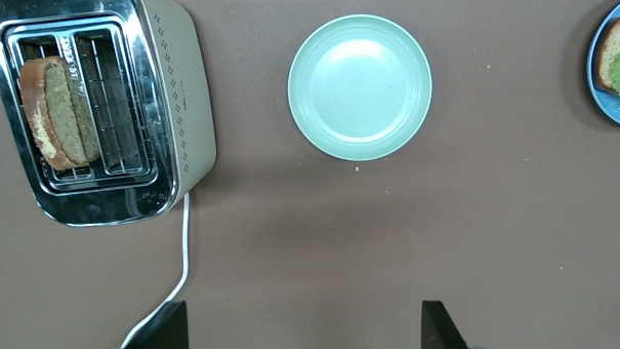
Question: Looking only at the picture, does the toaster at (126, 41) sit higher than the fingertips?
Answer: Yes.

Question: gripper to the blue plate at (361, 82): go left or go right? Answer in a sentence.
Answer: Measured against the claw, the blue plate at (361, 82) lies right.

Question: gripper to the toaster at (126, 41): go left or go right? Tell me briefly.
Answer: Measured against the claw, the toaster at (126, 41) lies left.

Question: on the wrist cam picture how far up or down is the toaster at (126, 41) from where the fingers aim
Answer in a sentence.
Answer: The vertical component of the toaster at (126, 41)'s offset from the gripper axis, in the wrist image, is 153 mm up.

